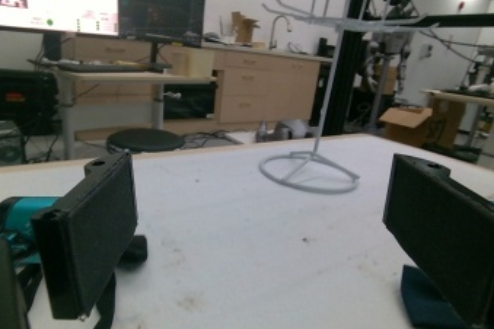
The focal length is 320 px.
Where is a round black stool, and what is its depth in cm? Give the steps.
Location: (137, 140)
Edges: (107, 140), (184, 140)
Span in the image = 184 − 107 = 77 px
Real span ≈ 30.0 cm
Distance = focal length × real span ÷ span in the image = 320 × 30.0 ÷ 77 = 124.7 cm
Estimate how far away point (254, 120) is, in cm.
323.4
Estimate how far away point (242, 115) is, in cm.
315.4
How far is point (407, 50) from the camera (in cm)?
348.7
